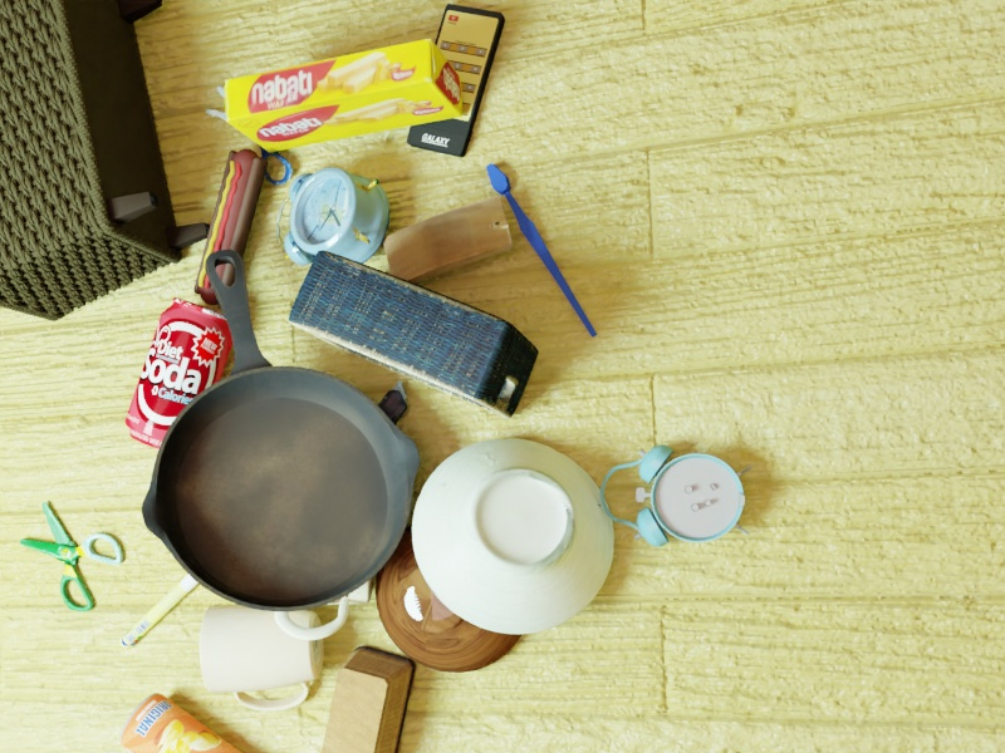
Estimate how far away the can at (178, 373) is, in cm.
112.9
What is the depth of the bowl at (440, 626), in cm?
103.4
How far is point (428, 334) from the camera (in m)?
0.973
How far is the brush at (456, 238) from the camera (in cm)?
105.5
